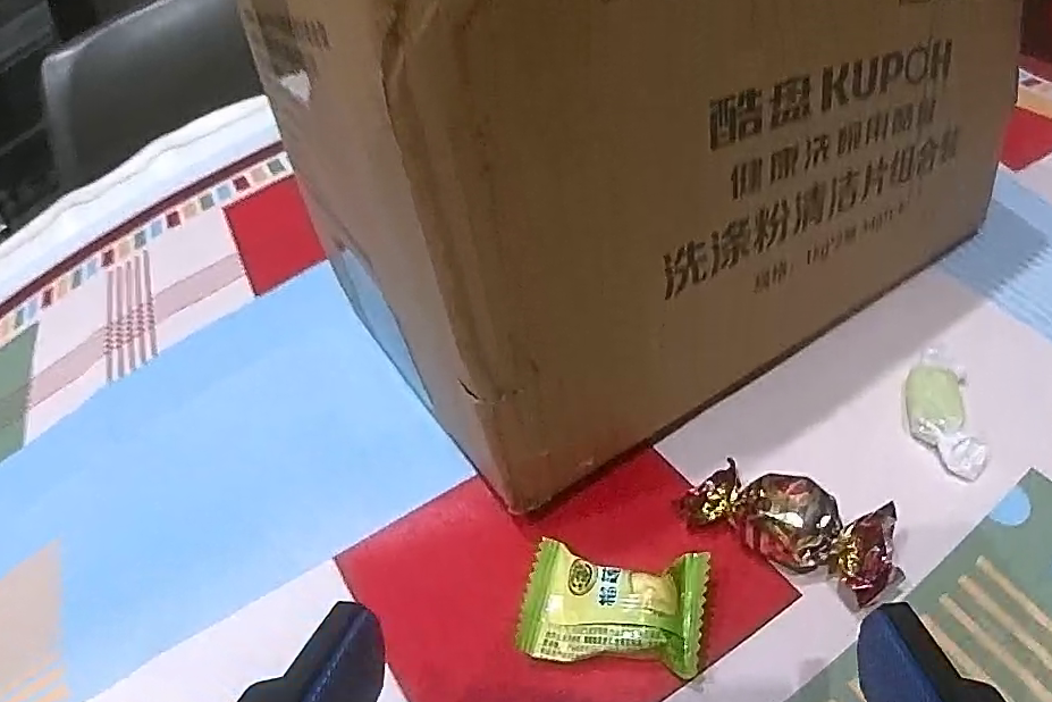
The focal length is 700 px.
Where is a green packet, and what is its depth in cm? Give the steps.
Location: (581, 607)
Edge pixels: (525, 599), (702, 617)
Size in pixels = √((702 − 525)² + (617 − 599)²) = 178 px
True size ≈ 4.3 cm
Depth = focal length × true size / size in pixels = 700 × 4.3 / 178 = 16.9 cm
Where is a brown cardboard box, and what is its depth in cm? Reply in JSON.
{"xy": [613, 131], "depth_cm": 12.8}
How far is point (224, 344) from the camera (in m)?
0.259
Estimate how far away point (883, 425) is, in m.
0.204
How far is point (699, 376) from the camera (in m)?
0.196
